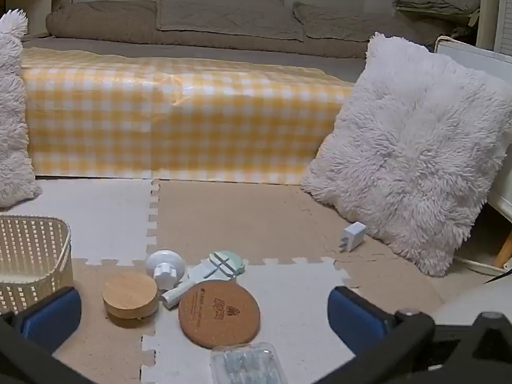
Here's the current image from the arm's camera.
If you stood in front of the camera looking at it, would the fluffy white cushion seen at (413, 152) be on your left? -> yes
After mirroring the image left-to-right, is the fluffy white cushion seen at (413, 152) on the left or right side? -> left
